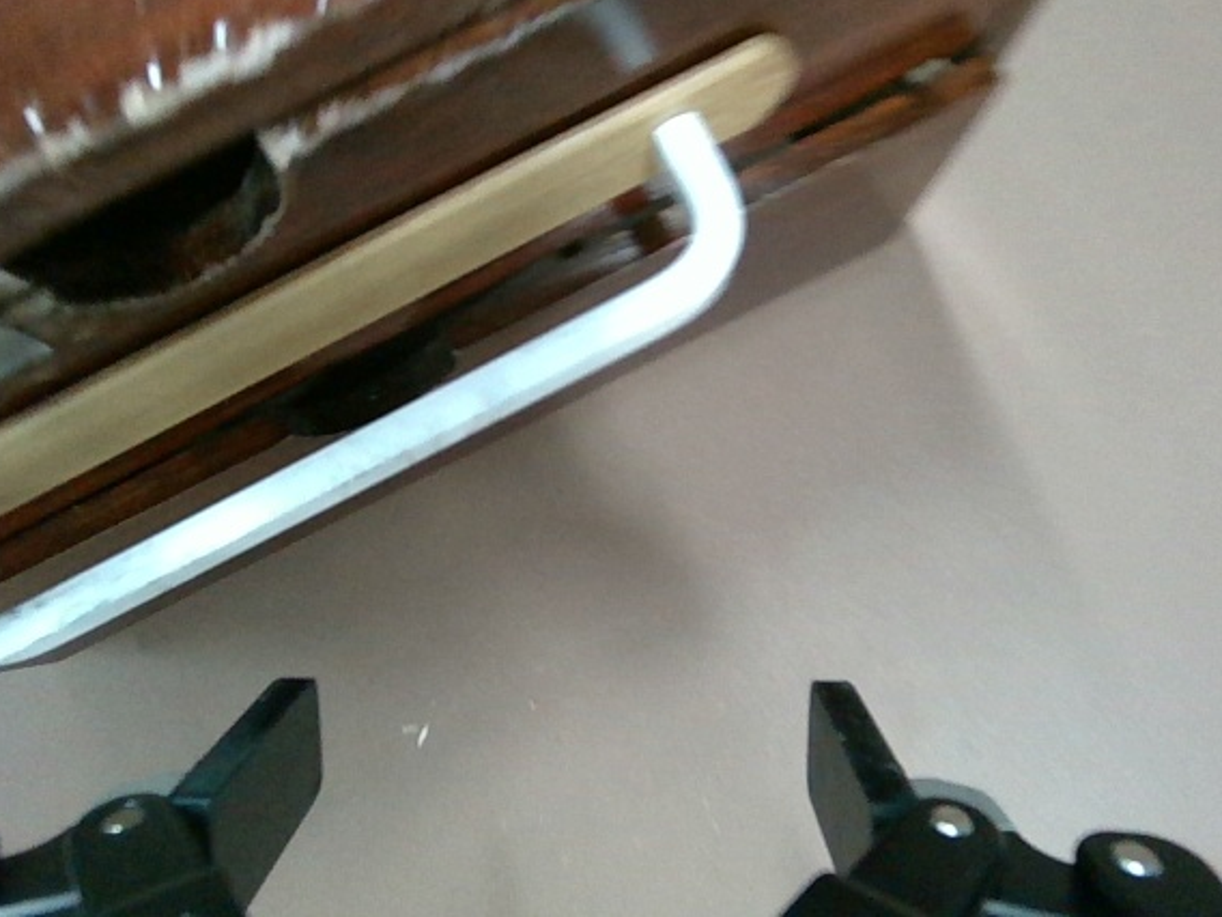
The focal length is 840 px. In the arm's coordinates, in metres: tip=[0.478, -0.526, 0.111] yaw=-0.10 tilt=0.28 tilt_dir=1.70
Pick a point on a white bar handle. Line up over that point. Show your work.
White bar handle: pixel (461, 425)
Going straight down, the gripper lands at: (610, 658)
Error right in the picture ≈ -0.013 m
Error up in the picture ≈ 0.055 m
Picture right, in the arm's axes = (cos(yaw), sin(yaw)) = (cos(-0.10), sin(-0.10)) = (0.995, -0.100)
Picture up, in the arm's axes = (-sin(yaw), cos(yaw)) = (0.100, 0.995)
Move = error right * picture right + error up * picture up = -0.013 * (0.995, -0.100) + 0.055 * (0.100, 0.995) = (-0.007, 0.056) m
Target = tip + move = (0.478, -0.526) + (-0.007, 0.056) = (0.471, -0.470) m
Distance to move = sqrt((-0.007)^2 + 0.056^2) = 0.056 m
Already lined up (within 0.02 m)? 0.056 >= 0.02, so no
